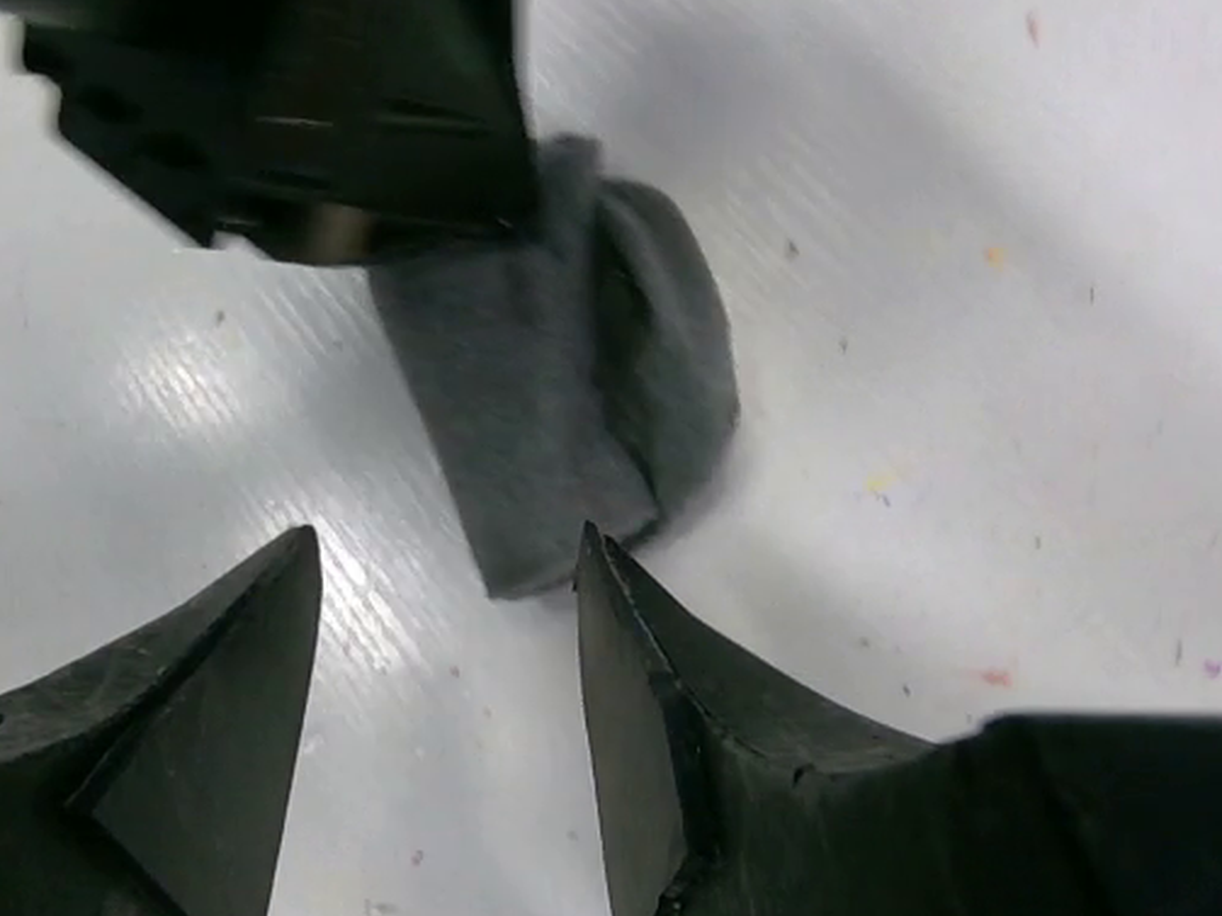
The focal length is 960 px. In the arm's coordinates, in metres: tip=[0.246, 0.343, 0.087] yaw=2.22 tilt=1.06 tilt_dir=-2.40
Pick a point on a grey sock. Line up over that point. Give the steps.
Grey sock: pixel (564, 358)
Where the gripper would land: (501, 569)
Gap right in the image ≈ 0.015 m
Gap up in the image ≈ 0.044 m
Image right, in the arm's axes = (cos(yaw), sin(yaw)) = (cos(2.22), sin(2.22)) = (-0.605, 0.797)
Image up, in the arm's axes = (-sin(yaw), cos(yaw)) = (-0.797, -0.605)
Move = gap right * image right + gap up * image up = 0.015 * (-0.605, 0.797) + 0.044 * (-0.797, -0.605) = (-0.044, -0.015) m
New position = tip + move = (0.246, 0.343) + (-0.044, -0.015) = (0.202, 0.328) m
Length of the move = sqrt((-0.044)^2 + (-0.015)^2) = 0.046 m
Lined up before moving (within 0.02 m)? 0.046 >= 0.02, so no
